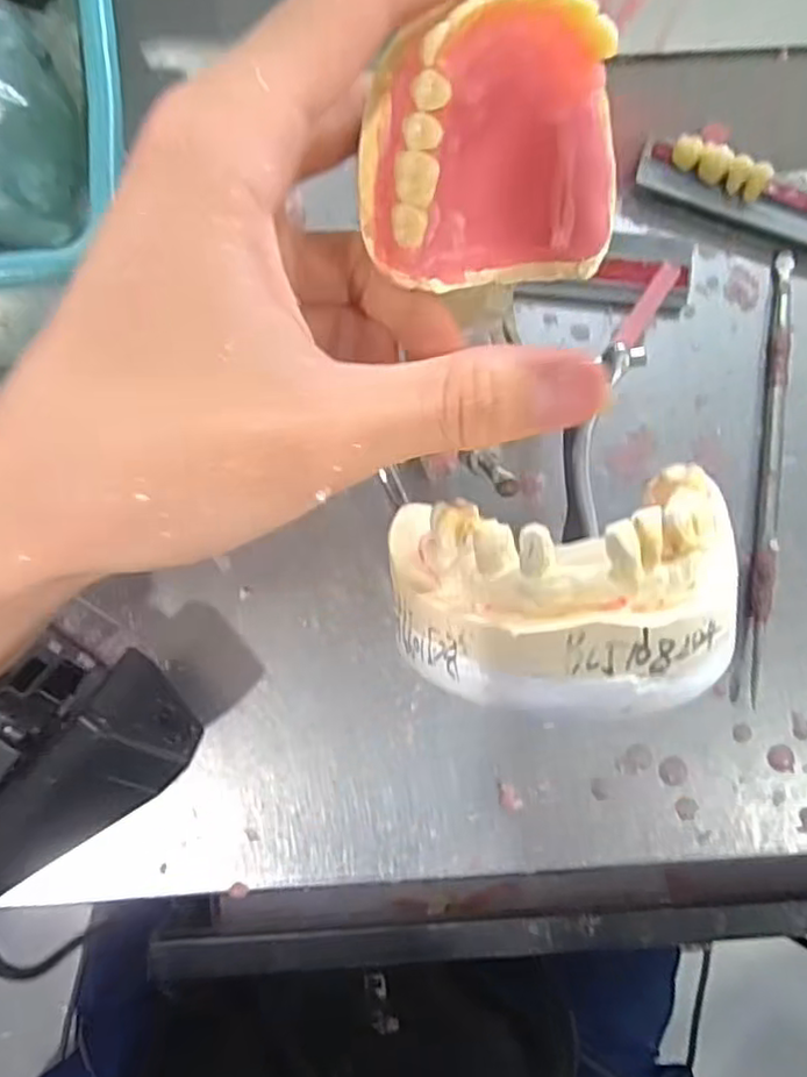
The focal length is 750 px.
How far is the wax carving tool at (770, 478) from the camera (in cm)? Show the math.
Opposite edges: (787, 251), (752, 708)
Physical size across the view ≈ 15.0 cm
Apparent size = √((787 − 752)² + (708 − 251)²) = 458 px
Depth = focal length × physical size / apparent size = 750 × 15.0 / 458 = 24.6 cm
